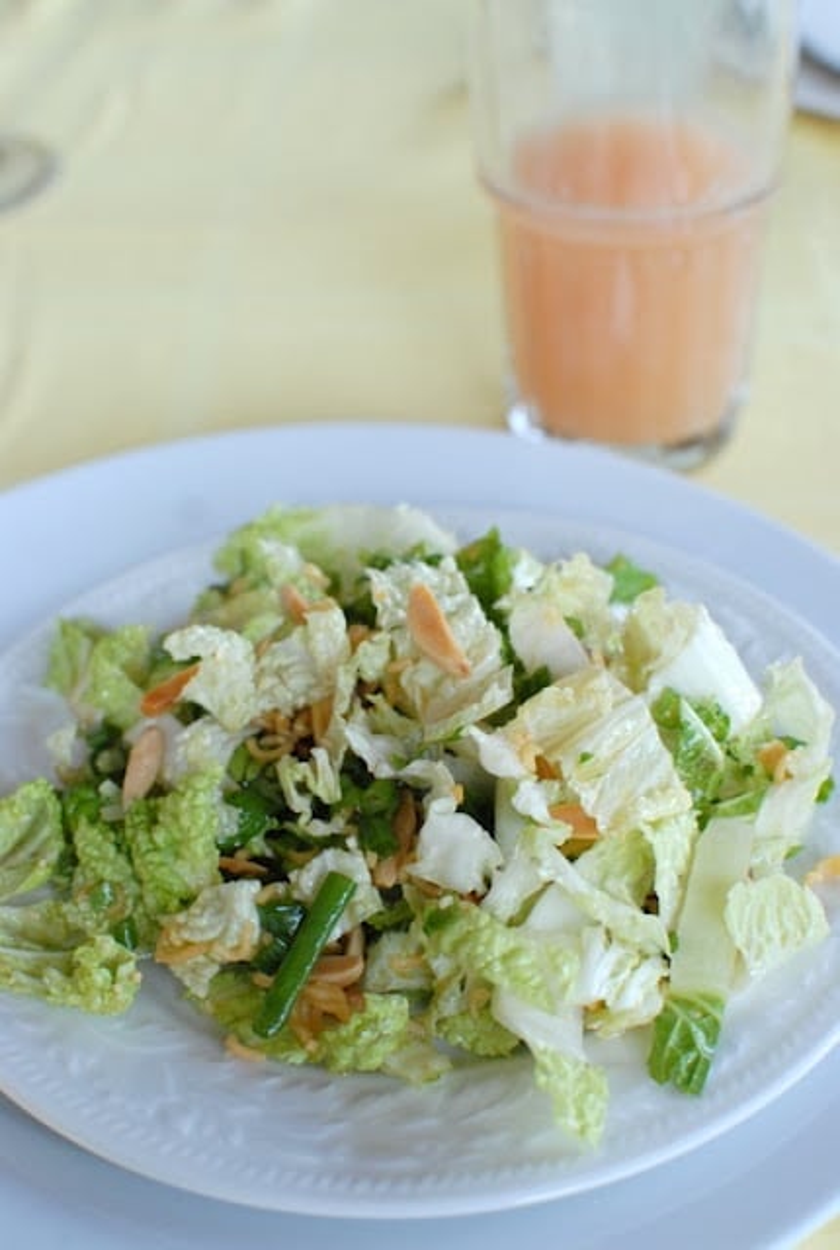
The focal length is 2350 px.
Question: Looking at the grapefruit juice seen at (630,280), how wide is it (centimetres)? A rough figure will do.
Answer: I'd say 7 centimetres.

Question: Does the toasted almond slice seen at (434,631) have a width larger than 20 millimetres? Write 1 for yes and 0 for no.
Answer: 0

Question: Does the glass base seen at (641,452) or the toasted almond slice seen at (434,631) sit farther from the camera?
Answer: Looks like the glass base.

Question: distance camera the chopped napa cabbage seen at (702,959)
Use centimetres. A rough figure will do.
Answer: Somewhere near 46 centimetres.

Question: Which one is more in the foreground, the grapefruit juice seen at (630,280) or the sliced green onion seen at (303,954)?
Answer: The closer one is the sliced green onion.

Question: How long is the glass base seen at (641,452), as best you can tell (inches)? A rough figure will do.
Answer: I'd say 2 inches.

